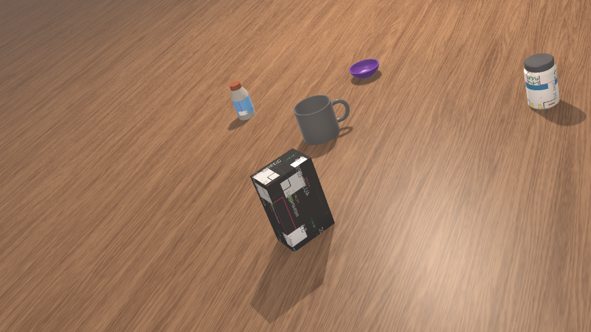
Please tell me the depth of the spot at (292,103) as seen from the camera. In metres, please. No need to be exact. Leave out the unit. 1.7
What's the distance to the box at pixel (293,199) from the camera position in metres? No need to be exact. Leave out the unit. 1.1
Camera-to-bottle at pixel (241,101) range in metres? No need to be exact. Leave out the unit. 1.6
